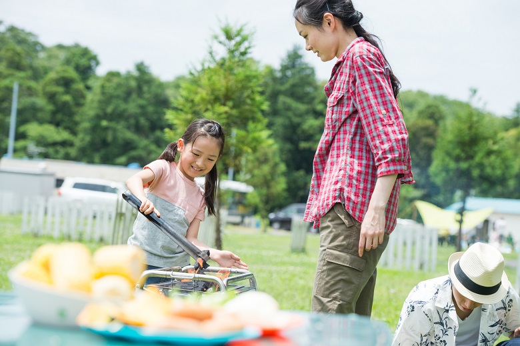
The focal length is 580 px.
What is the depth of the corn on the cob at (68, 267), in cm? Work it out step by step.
Edges: (71, 242), (71, 290)
True span ~ 9.3 cm
Apparent span = 290 - 242 = 48 px
Depth = focal length * true span / apparent span = 580 * 9.3 / 48 = 112.4 cm
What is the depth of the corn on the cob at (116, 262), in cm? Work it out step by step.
Edges: (93, 264), (146, 264)
True span ~ 10.6 cm
Apparent span = 146 - 93 = 53 px
Depth = focal length * true span / apparent span = 580 * 10.6 / 53 = 116.0 cm
